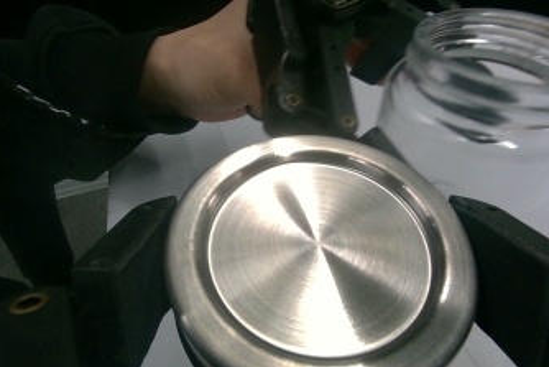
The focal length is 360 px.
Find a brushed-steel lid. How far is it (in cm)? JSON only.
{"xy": [321, 274], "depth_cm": 7.2}
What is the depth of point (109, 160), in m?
0.263
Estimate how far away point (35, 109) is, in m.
0.231
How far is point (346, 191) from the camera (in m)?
0.082
